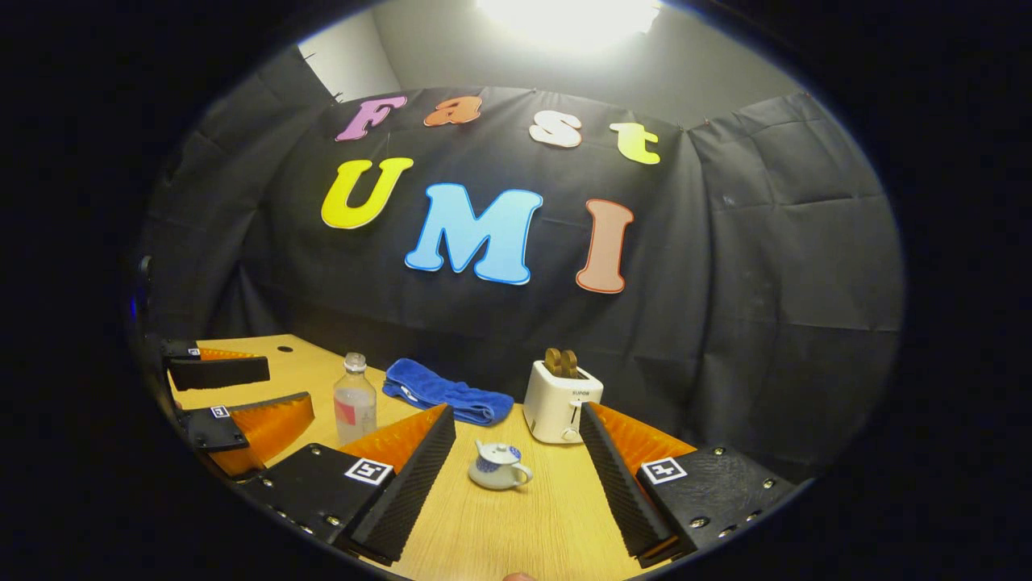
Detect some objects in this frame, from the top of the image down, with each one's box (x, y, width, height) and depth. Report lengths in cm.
orange letter a: [424, 96, 58, 31]; 70.4 cm
yellow letter U: [321, 157, 93, 72]; 62.6 cm
blue letter M: [405, 183, 138, 102]; 68.2 cm
brown letter I: [576, 199, 58, 95]; 70.6 cm
clear plastic bottle: [334, 353, 43, 92]; 26.0 cm
blue towel: [383, 358, 131, 67]; 60.8 cm
white toaster: [523, 361, 80, 82]; 46.0 cm
white blue teapot: [468, 441, 65, 49]; 29.9 cm

